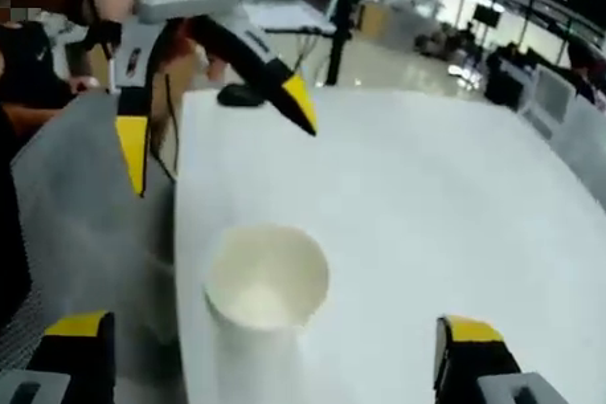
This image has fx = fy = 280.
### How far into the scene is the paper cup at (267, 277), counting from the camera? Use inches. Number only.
6.6

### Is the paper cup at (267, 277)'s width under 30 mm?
no

